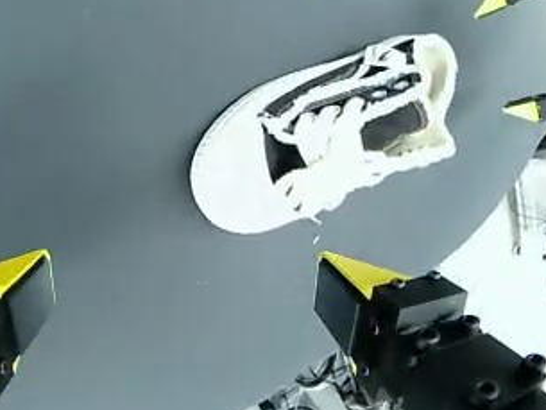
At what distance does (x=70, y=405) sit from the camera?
28.8cm

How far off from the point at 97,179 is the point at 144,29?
120 millimetres

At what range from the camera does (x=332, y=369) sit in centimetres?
124.4

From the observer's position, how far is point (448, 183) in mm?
402

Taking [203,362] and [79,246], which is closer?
[79,246]

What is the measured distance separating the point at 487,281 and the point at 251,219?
1991mm

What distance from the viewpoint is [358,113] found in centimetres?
23.6

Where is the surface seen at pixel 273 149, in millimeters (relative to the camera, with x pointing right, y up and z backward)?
(0, 37, -252)

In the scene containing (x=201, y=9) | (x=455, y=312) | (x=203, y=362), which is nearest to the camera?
(x=455, y=312)

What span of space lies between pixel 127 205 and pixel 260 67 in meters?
0.151

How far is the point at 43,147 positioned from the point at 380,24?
32.1 centimetres

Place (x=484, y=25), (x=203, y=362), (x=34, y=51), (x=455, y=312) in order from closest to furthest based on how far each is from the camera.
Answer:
(x=455, y=312)
(x=34, y=51)
(x=203, y=362)
(x=484, y=25)

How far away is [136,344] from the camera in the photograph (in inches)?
11.73

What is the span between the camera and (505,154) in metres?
0.448

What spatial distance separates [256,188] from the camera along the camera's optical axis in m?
0.261

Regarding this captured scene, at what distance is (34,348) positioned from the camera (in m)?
0.265

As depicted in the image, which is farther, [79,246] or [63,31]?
[79,246]

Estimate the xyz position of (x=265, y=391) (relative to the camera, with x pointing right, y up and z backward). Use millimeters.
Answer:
(3, -194, -361)

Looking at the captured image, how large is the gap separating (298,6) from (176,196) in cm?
19.0

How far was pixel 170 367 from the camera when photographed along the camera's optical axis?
315mm

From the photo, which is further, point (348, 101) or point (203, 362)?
point (203, 362)

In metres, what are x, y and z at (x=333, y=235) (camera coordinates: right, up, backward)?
(0.057, -0.029, -0.348)

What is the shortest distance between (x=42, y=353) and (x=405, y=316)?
1.022 ft
